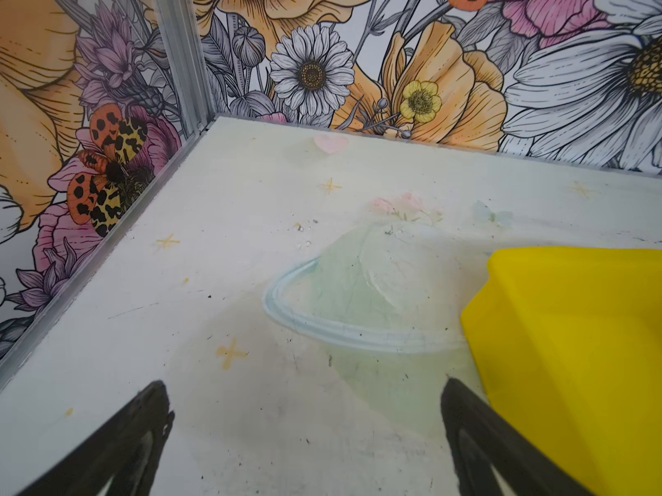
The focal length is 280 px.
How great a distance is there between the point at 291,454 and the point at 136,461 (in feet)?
0.43

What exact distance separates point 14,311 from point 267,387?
253mm

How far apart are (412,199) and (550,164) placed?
233mm

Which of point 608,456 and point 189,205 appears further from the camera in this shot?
point 189,205

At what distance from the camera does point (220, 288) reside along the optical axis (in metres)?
0.25

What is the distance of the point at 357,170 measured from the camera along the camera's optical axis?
381mm

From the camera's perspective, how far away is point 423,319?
256 mm

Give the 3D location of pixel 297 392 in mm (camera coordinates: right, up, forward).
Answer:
(-26, -100, 209)

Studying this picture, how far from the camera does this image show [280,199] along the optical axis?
333mm

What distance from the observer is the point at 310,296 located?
10.13 inches

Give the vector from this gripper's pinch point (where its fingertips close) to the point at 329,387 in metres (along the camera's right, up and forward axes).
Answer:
(0.007, -0.050, 0.118)

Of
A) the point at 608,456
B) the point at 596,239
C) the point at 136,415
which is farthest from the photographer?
the point at 596,239

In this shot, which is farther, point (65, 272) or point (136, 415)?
point (65, 272)

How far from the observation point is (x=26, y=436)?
0.17 metres

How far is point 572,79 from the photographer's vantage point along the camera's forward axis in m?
0.38

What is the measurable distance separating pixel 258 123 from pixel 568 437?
1.496ft

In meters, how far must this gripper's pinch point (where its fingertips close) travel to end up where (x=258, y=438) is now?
0.12

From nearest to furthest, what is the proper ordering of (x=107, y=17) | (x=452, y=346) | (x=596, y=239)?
(x=452, y=346) → (x=107, y=17) → (x=596, y=239)

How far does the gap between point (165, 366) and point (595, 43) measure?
1.843 feet

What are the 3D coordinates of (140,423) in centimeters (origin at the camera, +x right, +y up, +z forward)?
(-5.4, -4.6, 7.6)

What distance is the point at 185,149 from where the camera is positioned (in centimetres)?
43.8

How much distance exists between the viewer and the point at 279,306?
0.25 metres

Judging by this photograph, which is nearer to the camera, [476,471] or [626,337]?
[476,471]

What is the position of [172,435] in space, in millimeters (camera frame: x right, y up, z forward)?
(-107, -118, 183)

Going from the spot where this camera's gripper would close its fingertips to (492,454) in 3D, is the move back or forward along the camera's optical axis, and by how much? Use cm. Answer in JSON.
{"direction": "back", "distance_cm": 1.7}

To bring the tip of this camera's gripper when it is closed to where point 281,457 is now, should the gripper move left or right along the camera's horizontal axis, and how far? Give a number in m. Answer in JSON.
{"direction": "left", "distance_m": 0.024}
